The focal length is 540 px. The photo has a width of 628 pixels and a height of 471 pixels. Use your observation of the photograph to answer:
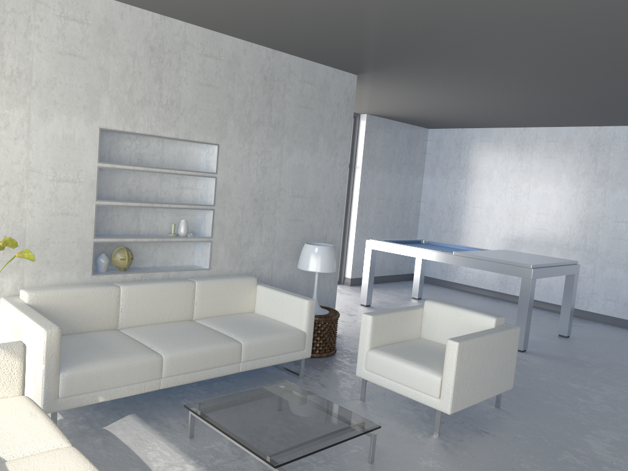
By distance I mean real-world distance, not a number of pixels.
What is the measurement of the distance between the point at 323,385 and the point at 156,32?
108 inches

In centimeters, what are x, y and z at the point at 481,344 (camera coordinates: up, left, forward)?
(-67, -103, 334)

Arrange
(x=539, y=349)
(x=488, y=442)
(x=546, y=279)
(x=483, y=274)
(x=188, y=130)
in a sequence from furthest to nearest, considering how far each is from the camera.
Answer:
(x=483, y=274) → (x=546, y=279) → (x=539, y=349) → (x=188, y=130) → (x=488, y=442)

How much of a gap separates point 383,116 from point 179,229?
14.7 feet

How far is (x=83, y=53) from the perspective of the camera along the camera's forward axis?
11.3ft

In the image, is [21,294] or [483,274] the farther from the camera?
[483,274]

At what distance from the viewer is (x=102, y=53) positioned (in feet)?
11.6

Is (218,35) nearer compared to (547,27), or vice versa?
(547,27)

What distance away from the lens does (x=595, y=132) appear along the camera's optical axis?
7014 mm

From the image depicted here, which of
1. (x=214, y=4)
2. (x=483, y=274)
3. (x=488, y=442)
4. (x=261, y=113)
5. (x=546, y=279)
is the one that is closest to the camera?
(x=488, y=442)

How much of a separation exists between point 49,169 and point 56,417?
4.94 ft

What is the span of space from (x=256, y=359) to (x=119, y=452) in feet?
3.72

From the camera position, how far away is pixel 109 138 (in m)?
3.84

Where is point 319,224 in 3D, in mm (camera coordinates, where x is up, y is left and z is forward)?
(100, -55, 5089)

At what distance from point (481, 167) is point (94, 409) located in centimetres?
658

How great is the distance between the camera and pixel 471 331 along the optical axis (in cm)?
373

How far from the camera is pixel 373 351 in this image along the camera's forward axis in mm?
3608

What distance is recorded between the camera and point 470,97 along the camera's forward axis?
19.0 feet

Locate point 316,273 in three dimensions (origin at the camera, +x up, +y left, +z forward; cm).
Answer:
(-33, -2, 465)

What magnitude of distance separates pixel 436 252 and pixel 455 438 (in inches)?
115

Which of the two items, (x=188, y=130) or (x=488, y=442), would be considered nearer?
(x=488, y=442)

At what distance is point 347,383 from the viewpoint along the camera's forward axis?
4.00 meters

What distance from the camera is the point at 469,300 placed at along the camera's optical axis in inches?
303
